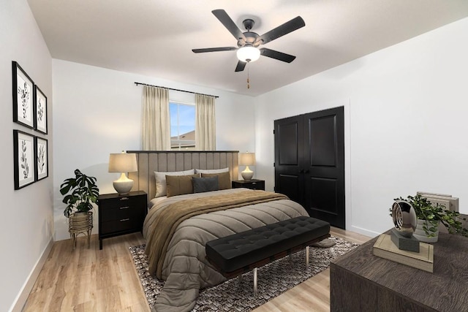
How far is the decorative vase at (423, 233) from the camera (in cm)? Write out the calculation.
Endpoints: (414, 232), (438, 238)
Actual size ≈ 16.0 cm
Size in the image = √((438 − 414)² + (238 − 232)²) = 25 px
Focal length ≈ 210 px
Depth = focal length × actual size ÷ size in the image = 210 × 16.0 ÷ 25 = 134.4 cm
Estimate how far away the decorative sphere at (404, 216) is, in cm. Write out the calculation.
Endpoints: (401, 200), (408, 237)
Actual size ≈ 21.1 cm
Size in the image = √((408 − 401)² + (237 − 200)²) = 38 px
Depth = focal length × actual size ÷ size in the image = 210 × 21.1 ÷ 38 = 116.6 cm
